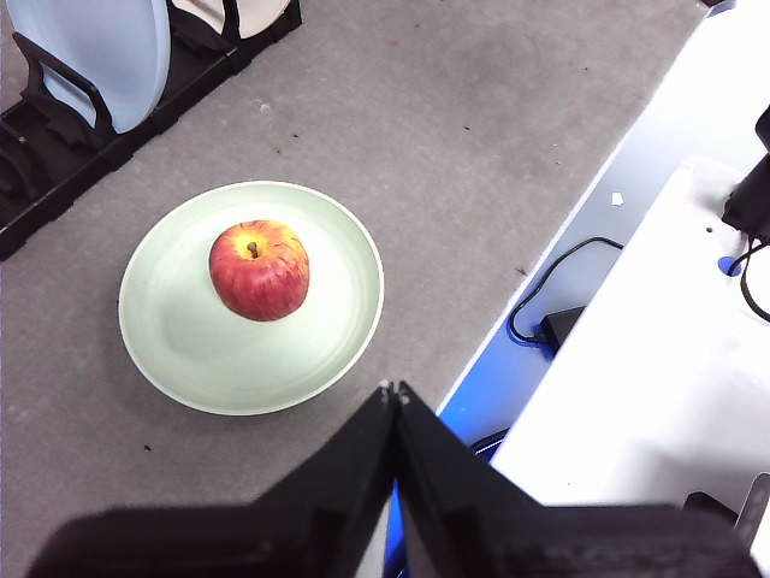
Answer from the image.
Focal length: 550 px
- Sweeping your eyes across from the left edge, would the apple at [259, 270] be seen after or before the midpoint?
- Before.
- If a robot planned a grasp for the apple at [259, 270] assuming it was the size of the green plate at [194, 348], would it overestimate or underestimate the object's width?
- Overestimate.
- If told to leave out the narrower object, which of the green plate at [194, 348] or the apple at [259, 270] would you keep?
- The green plate.
- Would the centre of the photo get closer to the green plate at [194, 348] if the green plate at [194, 348] were nudged slightly leftward?
- No.
